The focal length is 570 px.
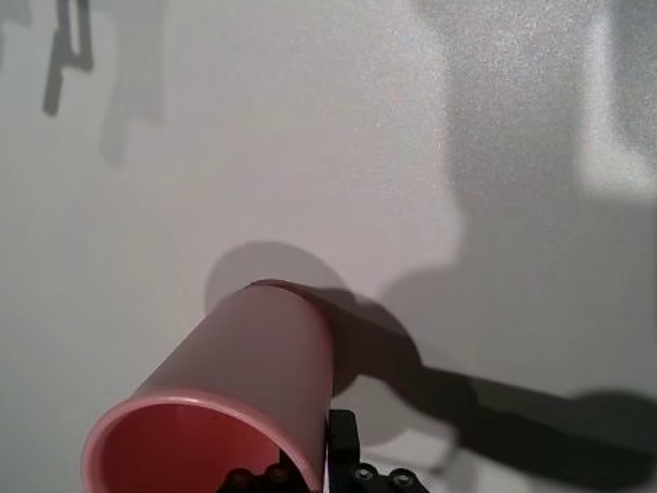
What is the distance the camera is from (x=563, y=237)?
6.87 inches

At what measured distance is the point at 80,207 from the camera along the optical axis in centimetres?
25.2

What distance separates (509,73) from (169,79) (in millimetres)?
120

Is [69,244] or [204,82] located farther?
[69,244]

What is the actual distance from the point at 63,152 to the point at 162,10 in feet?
0.271

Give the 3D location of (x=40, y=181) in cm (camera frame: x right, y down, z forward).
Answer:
(-13.4, -3.0, 25.7)

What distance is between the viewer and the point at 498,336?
0.192 meters

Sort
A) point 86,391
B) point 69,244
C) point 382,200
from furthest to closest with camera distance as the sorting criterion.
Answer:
point 86,391
point 69,244
point 382,200

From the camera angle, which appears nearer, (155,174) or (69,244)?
(155,174)

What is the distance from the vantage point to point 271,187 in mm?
209

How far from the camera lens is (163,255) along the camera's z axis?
0.241m

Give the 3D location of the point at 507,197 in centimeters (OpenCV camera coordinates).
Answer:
(5.4, -1.5, 17.7)

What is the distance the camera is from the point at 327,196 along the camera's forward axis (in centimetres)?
20.2

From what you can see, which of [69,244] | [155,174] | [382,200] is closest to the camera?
[382,200]

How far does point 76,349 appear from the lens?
0.937 ft

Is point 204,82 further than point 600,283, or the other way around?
point 204,82

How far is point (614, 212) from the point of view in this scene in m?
0.167

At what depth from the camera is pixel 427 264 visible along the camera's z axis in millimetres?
194

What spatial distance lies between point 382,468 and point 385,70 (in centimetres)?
15.2

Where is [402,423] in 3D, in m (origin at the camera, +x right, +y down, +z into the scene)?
(0.028, 0.068, 0.219)

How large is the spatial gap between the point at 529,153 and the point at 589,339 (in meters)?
0.060

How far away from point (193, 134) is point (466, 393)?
0.138 m

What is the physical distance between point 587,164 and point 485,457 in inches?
4.30
